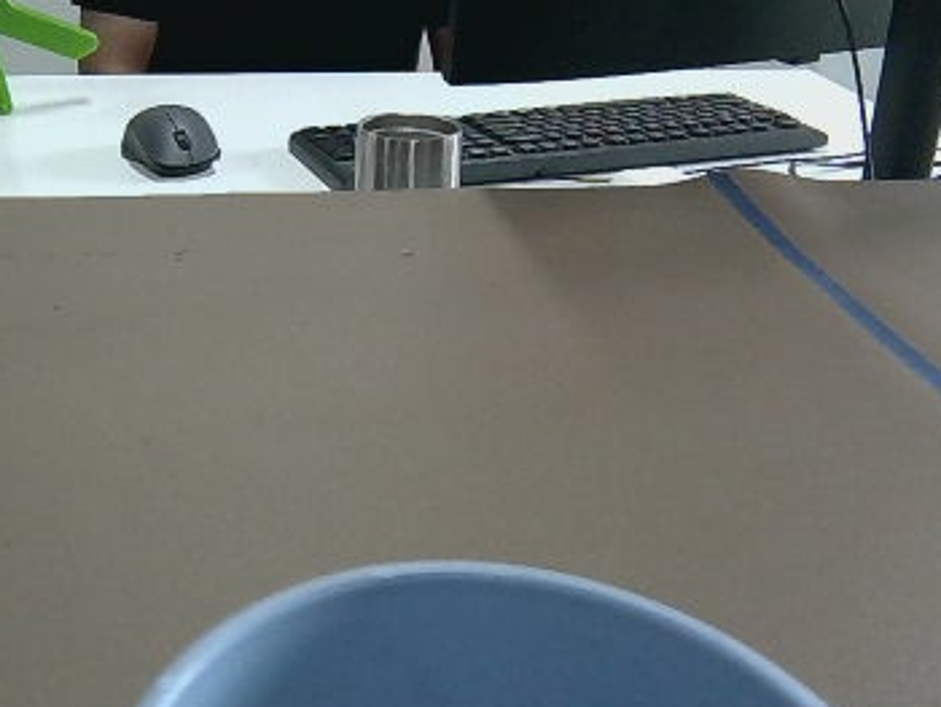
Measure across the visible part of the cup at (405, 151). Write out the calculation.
Actual size ≈ 5.5 cm
Edges: (356, 151), (458, 151)
Apparent size = 458 − 356 = 102 px
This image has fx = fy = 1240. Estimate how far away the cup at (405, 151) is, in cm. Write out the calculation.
Distance = focal length × actual size ÷ apparent size = 1240 × 5.5 ÷ 102 = 66.9 cm
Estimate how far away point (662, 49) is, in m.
0.727
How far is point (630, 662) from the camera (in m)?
0.169
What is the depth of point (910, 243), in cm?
57.7
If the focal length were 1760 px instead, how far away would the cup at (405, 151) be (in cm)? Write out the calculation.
Distance = focal length × actual size ÷ apparent size = 1760 × 5.5 ÷ 102 = 94.9 cm
